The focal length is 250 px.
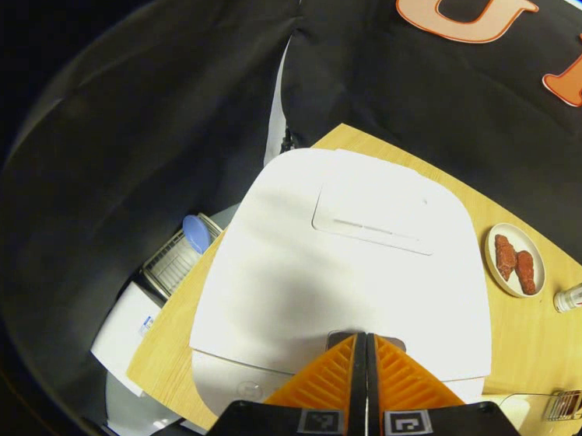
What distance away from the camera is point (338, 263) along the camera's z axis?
17.9cm

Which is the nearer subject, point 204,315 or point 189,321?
point 204,315

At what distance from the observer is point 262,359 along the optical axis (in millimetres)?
132

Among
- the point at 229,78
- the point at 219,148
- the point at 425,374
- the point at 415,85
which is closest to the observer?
the point at 425,374

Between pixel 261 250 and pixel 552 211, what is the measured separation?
0.833 m

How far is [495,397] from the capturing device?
8.13 inches

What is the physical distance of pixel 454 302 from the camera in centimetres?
15.7

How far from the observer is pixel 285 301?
0.159m

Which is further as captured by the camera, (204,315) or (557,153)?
(557,153)

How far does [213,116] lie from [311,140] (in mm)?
443

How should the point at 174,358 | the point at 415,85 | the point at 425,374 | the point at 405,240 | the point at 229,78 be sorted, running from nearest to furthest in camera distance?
the point at 425,374 → the point at 405,240 → the point at 174,358 → the point at 415,85 → the point at 229,78

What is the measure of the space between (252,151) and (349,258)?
952 millimetres

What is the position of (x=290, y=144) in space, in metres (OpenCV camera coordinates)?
(-0.017, -0.369, 1.079)

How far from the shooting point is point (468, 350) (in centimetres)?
12.8

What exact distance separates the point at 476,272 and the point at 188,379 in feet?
1.246

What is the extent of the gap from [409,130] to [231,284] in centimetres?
71.4

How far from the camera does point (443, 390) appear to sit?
6.3 centimetres

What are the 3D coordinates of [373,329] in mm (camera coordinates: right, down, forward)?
(52, 86, 145)

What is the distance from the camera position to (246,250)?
18.2 cm

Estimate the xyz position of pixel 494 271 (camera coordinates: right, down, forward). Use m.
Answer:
(0.390, 0.115, 0.354)

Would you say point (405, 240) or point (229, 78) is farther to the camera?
point (229, 78)

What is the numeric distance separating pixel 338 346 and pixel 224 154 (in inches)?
34.37

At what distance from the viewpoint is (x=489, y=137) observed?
0.473 metres
